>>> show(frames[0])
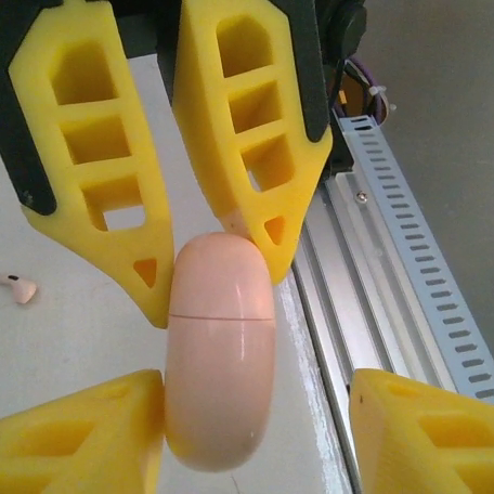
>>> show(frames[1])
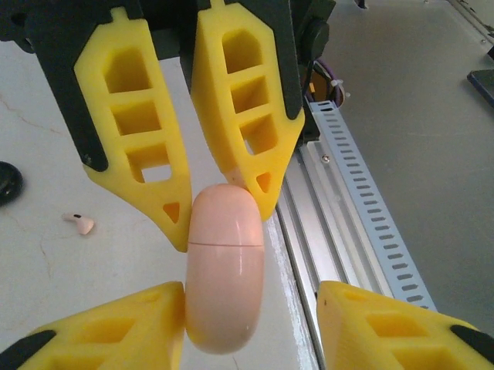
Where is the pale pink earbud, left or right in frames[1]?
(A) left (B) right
A
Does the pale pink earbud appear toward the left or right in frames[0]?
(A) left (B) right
A
